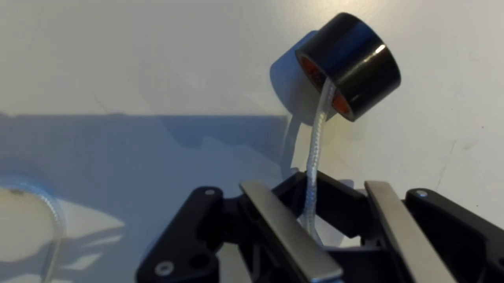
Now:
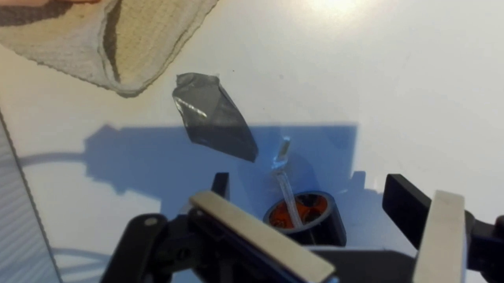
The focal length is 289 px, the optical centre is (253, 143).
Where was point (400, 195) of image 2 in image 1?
on the gripper
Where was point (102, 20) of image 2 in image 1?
out of view
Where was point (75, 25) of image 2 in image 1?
out of view
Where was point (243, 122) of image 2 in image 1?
out of view
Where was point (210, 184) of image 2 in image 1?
out of view
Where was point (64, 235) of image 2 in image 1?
out of view
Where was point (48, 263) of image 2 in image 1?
out of view
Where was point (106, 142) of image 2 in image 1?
out of view
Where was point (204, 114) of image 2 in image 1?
out of view
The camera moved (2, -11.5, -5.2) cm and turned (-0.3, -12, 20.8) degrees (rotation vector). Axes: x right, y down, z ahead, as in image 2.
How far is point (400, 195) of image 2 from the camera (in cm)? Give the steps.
Match in image 1: it moves with the camera, so can't triangulate
Estimated depth ≈ 13.2 cm
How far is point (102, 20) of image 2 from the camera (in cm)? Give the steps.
Match in image 1: out of view, so can't triangulate
Estimated depth ≈ 15.3 cm
